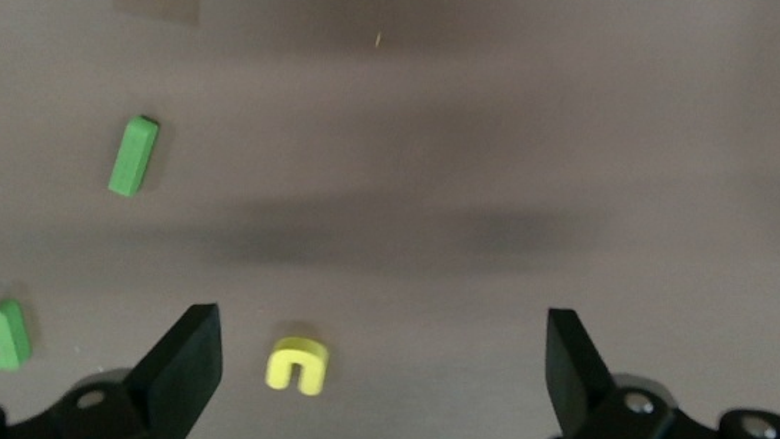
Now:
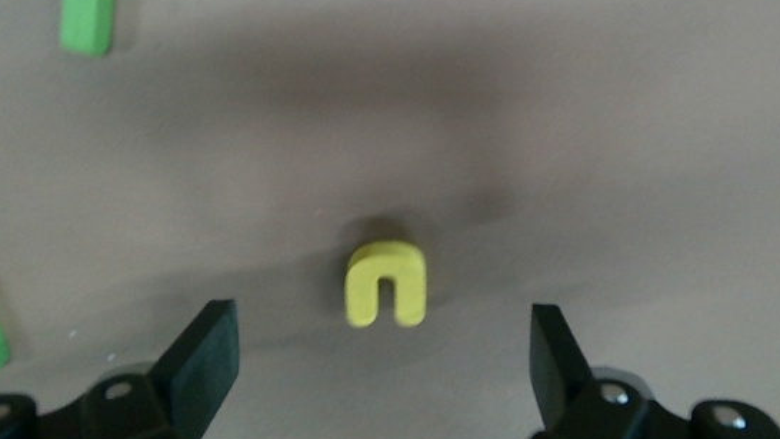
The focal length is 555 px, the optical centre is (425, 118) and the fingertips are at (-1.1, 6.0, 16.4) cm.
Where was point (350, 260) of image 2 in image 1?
[274, 347]
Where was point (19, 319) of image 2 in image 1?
[40, 325]
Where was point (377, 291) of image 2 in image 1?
[289, 370]
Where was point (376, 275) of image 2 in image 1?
[290, 360]
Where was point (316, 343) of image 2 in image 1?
[243, 392]
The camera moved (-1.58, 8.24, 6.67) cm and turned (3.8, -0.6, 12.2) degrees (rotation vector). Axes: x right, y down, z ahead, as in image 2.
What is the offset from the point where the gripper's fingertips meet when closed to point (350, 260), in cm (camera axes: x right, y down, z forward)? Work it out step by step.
In image 1: (274, 347)
Lens distortion: small
Corrected for the turn = (274, 347) rotated by (-3.8, 0.6, -12.2) degrees = (333, 418)
Disparity in y = 418 - 260 = 158 px
Pixels from centre = 418 - 118 = 300 px
Depth = (focal length * move down - pixels from centre * move ahead) / disparity = (555 * 8.24 - 300 * 6.67) / 158 = (4573.2 - 2001) / 158 = 2572.2 / 158 = 16.3 cm
Right of the camera = (x - centre x) * depth / focal length = (350 - 425) * 16.3 / 555 = -2.2 cm
Down from the camera = (y - centre y) * depth / focal length = (260 - 118) * 16.3 / 555 = 4.2 cm
Offset = (right, down, depth) - fingertips = (-2.2, 4.2, 16.3) - (-1.1, 6.0, 16.4) = (-1.1, -1.8, -0.1) cm
Between the fingers? maybe
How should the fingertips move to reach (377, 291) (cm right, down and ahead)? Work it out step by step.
In image 1: (289, 370)
Lens distortion: small
Corrected for the turn = (289, 370) rotated by (-3.8, 0.6, -12.2) degrees = (353, 439)
Disparity in y = 439 - 291 = 148 px
Pixels from centre = 439 - 118 = 321 px
Depth = (focal length * move down - pixels from centre * move ahead) / disparity = (555 * 8.24 - 321 * 6.67) / 148 = (4573.2 - 2141.07) / 148 = 2432.13 / 148 = 16.4 cm
Right of the camera = (x - centre x) * depth / focal length = (377 - 425) * 16.4 / 555 = -1.4 cm
Down from the camera = (y - centre y) * depth / focal length = (291 - 118) * 16.4 / 555 = 5.1 cm
Offset = (right, down, depth) - fingertips = (-1.4, 5.1, 16.4) - (-1.1, 6.0, 16.4) = (-0.3, -0.9, 0.0) cm
Between the fingers? yes
